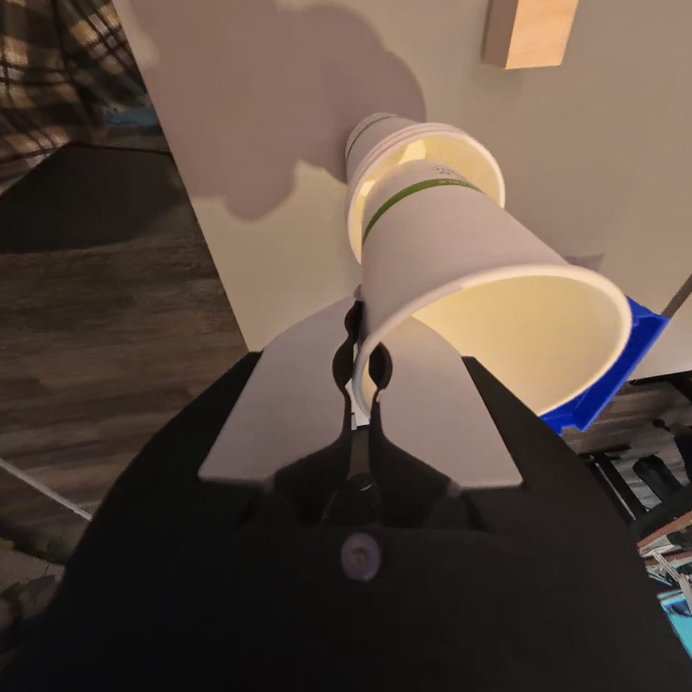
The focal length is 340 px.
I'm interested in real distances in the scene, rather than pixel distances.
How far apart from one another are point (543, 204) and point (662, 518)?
8.377 feet

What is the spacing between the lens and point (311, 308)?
0.375 metres

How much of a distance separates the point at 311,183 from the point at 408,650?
0.297 m

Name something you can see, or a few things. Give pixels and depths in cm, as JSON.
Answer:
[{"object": "top cup", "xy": [460, 284], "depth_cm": 8.1}]

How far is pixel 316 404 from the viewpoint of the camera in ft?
0.265

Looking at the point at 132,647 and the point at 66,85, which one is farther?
the point at 66,85

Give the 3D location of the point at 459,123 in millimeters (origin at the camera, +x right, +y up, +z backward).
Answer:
(93, 182, -257)

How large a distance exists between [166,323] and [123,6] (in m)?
1.219

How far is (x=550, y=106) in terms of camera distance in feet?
0.833

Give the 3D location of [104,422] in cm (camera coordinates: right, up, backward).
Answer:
(-111.1, -34.2, -164.9)

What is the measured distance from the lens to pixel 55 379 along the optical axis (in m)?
1.419

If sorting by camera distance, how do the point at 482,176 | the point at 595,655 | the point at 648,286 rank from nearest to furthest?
the point at 595,655 < the point at 482,176 < the point at 648,286

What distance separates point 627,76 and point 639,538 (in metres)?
2.850

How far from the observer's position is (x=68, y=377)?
1.423 meters

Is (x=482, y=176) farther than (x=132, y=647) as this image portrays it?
Yes

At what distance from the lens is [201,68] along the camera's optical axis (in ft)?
0.716

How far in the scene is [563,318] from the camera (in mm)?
117

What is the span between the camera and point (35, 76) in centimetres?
27.1
